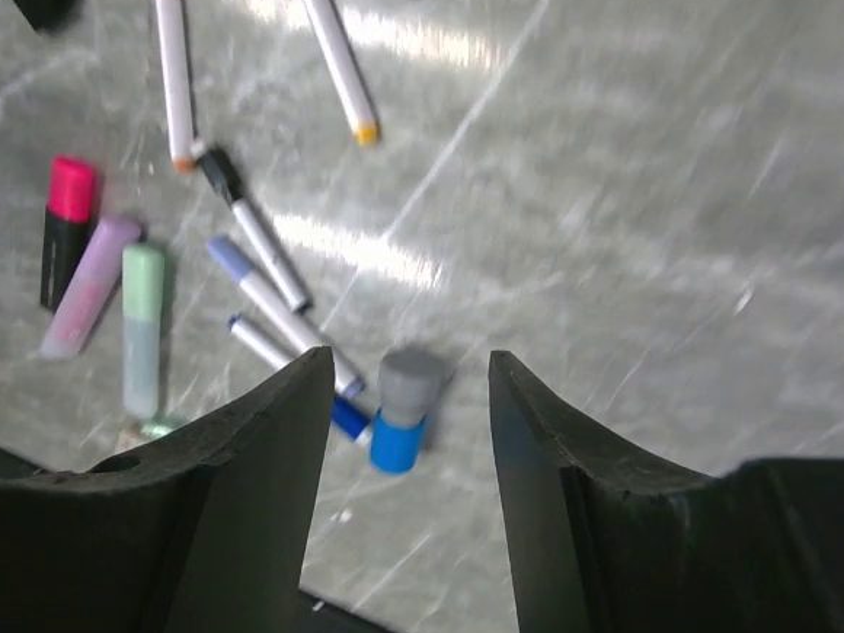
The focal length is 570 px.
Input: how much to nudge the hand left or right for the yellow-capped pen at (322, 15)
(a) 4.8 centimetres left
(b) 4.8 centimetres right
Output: (a) 4.8 centimetres left
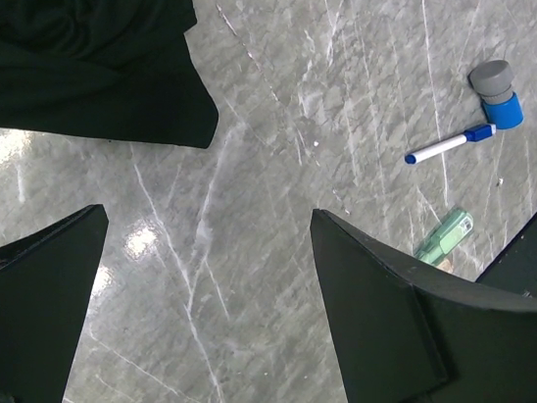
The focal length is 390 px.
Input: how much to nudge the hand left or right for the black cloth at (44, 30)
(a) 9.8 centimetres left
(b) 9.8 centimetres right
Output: (a) 9.8 centimetres left
